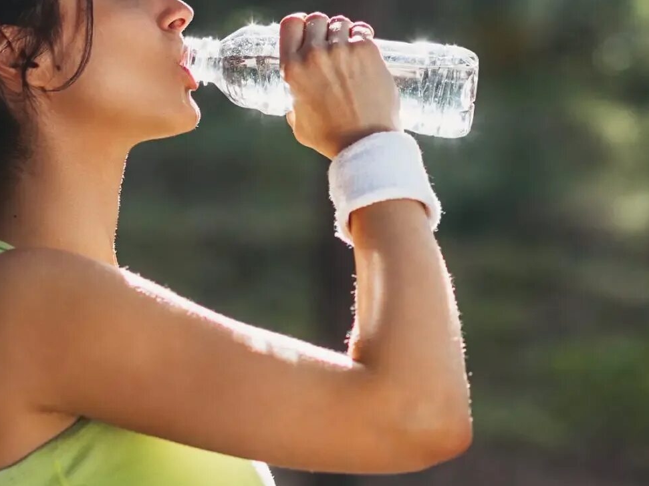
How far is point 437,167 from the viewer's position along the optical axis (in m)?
22.0

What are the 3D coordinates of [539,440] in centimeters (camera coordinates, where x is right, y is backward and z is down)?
(167, -1498, 154)

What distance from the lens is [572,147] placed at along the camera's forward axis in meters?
23.4

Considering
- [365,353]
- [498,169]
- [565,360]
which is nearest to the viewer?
[365,353]

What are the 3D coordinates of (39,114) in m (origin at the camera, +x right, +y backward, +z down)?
(-0.36, -2.46, -0.16)

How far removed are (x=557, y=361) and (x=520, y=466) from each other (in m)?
2.77

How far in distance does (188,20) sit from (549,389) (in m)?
14.2

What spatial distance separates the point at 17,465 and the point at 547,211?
2020cm

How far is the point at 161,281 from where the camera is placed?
20.7 meters

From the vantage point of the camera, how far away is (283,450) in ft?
7.13

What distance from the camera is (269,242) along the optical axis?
20938 millimetres

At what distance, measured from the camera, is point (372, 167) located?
7.61 ft

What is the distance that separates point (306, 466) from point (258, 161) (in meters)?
22.0

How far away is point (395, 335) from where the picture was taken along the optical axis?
2200 mm

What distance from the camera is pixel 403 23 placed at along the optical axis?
90.2 ft

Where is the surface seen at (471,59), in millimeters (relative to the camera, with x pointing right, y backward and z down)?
(226, -2957, -284)

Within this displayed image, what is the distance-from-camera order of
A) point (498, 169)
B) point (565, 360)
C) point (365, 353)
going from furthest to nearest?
point (498, 169) > point (565, 360) > point (365, 353)

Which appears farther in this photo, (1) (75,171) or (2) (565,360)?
(2) (565,360)

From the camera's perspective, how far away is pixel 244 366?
2.17 metres

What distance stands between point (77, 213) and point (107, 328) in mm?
307

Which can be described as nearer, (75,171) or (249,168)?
(75,171)

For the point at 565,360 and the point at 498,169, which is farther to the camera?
the point at 498,169

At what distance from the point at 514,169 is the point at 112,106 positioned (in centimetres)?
2028
